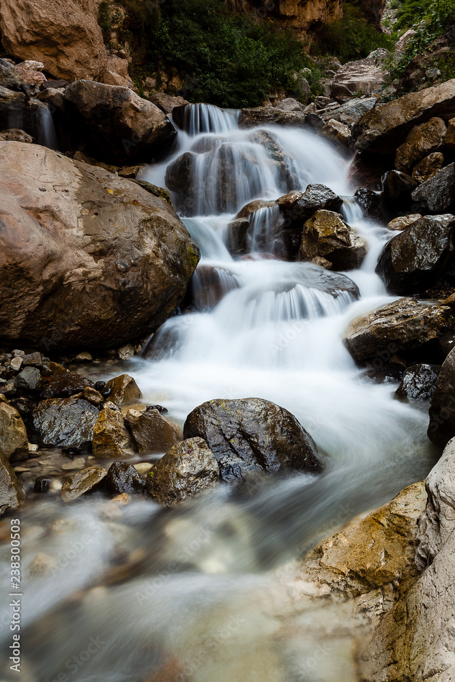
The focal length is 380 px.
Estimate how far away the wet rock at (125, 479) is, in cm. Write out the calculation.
Edges: (106, 482), (145, 482)
Real size ≈ 30.2 cm
Apparent size = 145 − 106 = 39 px
Depth = focal length × real size ÷ apparent size = 380 × 30.2 ÷ 39 = 294.3 cm
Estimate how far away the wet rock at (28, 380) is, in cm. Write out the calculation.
Edges: (14, 379), (42, 379)
Real size ≈ 30.4 cm
Apparent size = 42 − 14 = 28 px
Depth = focal length × real size ÷ apparent size = 380 × 30.4 ÷ 28 = 412.6 cm
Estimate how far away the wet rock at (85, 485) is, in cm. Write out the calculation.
Edges: (60, 496), (104, 468)
Real size ≈ 39.4 cm
Apparent size = √((104 − 60)² + (496 − 468)²) = 52 px
Depth = focal length × real size ÷ apparent size = 380 × 39.4 ÷ 52 = 287.9 cm
